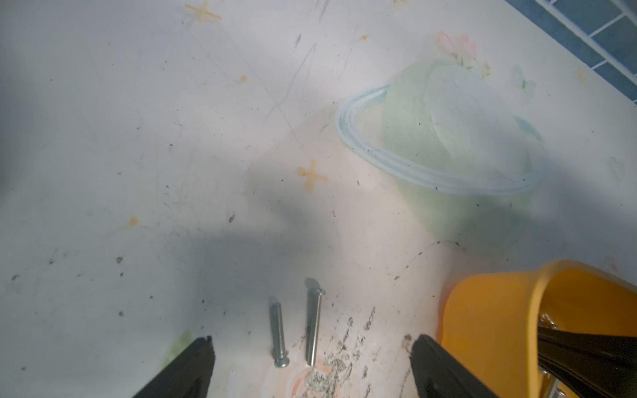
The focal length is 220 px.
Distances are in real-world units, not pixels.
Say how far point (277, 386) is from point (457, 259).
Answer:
It's about 16.8 cm.
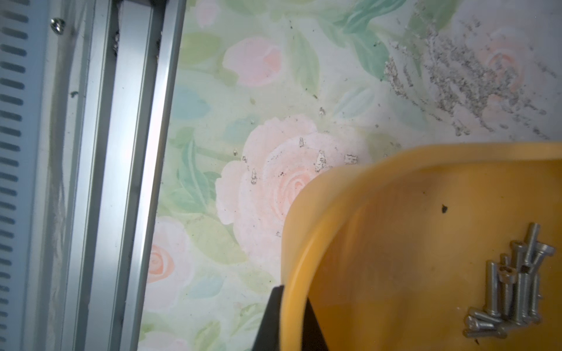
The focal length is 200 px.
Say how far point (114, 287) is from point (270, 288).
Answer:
It's about 13.6 cm.
